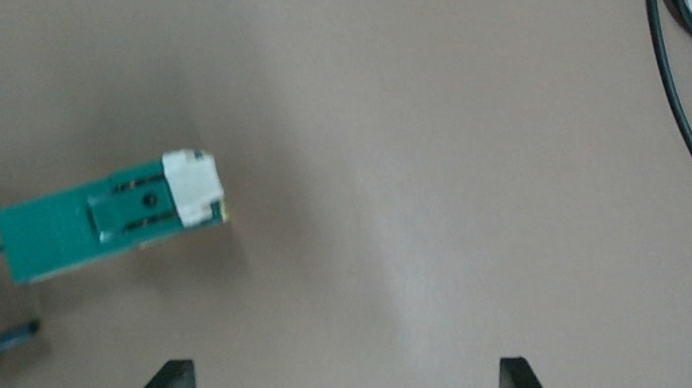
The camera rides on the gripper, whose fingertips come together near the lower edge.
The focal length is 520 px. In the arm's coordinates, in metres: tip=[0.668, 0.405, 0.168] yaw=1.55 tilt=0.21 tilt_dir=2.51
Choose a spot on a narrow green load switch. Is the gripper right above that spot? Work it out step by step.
Narrow green load switch: pixel (62, 231)
Spot straight below the gripper: (329, 295)
Error right in the picture ≈ -0.153 m
Error up in the picture ≈ 0.044 m
Picture right, in the arm's axes = (cos(yaw), sin(yaw)) = (cos(1.55), sin(1.55)) = (0.021, 1.000)
Picture up, in the arm's axes = (-sin(yaw), cos(yaw)) = (-1.000, 0.021)
Move = error right · picture right + error up · picture up = -0.153 · (0.021, 1.000) + 0.044 · (-1.000, 0.021) = (-0.047, -0.152) m
Target = tip + move = (0.668, 0.405) + (-0.047, -0.152) = (0.621, 0.253) m
Length of the move = √((-0.047)² + (-0.152)²) = 0.159 m
Lined up (within 0.02 m)? 0.159 ≥ 0.02, so no
